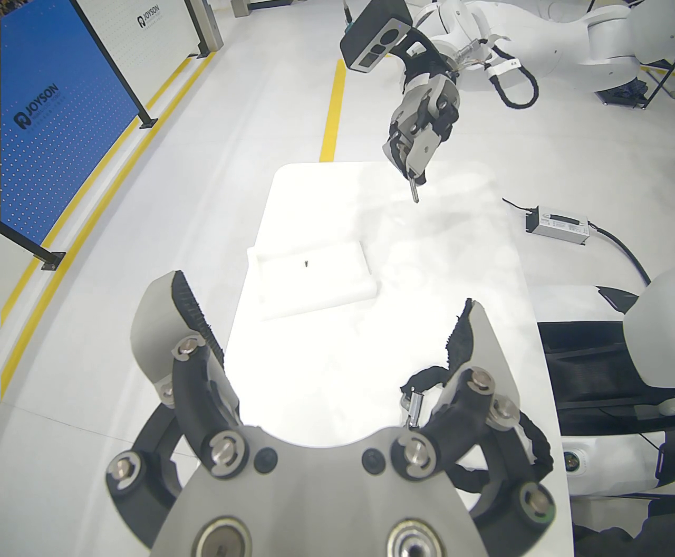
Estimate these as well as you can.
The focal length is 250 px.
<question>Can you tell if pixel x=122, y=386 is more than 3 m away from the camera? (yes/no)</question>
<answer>No.</answer>
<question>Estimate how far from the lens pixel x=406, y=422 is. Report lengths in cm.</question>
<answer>About 39.7 cm.</answer>
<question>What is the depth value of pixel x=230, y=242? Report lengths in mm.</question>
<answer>About 1466 mm.</answer>
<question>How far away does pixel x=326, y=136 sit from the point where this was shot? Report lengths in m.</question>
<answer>About 1.854 m.</answer>
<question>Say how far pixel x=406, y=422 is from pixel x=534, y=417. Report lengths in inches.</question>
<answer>About 8.4 in.</answer>
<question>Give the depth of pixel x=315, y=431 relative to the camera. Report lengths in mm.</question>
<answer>About 419 mm.</answer>
